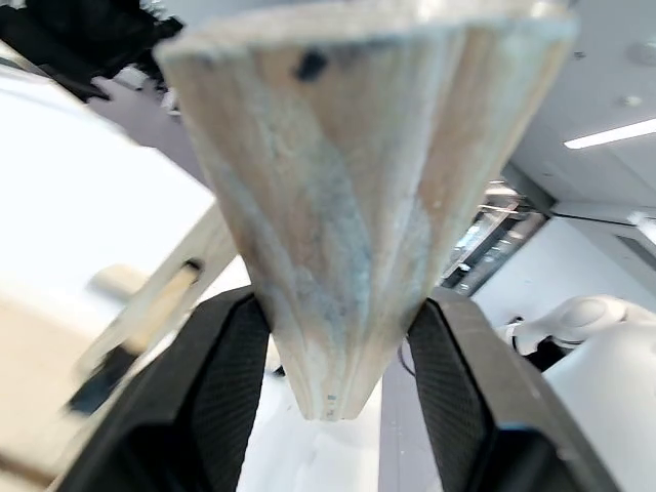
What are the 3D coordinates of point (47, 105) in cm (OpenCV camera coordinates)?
(-53.4, -30.4, 57.1)

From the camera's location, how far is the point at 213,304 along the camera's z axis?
7.5cm

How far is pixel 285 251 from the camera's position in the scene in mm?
61

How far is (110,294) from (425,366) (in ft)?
1.201

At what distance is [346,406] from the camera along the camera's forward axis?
12.1cm

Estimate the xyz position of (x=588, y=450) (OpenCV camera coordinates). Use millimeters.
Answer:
(39, 28, 47)

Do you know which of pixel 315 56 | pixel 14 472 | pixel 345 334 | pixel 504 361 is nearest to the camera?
pixel 315 56

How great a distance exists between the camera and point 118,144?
62.5cm

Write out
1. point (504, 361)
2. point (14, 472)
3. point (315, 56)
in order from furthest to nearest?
point (14, 472) > point (504, 361) > point (315, 56)

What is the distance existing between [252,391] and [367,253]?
0.048m

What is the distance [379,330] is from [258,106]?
0.194 ft

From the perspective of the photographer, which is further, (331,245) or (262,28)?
(331,245)

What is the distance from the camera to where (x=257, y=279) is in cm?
7.0

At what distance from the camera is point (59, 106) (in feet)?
1.954

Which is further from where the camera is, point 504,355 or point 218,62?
point 504,355

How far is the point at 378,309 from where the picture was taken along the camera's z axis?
0.073 meters

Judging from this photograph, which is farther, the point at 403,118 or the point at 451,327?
the point at 451,327

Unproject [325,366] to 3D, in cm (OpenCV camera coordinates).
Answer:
(-0.3, 3.0, 9.4)

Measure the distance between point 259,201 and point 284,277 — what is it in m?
0.018

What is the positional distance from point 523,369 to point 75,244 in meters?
0.449

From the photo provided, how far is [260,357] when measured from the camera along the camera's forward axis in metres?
0.085

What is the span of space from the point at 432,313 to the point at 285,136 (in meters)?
0.051

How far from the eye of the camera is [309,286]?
2.64 inches
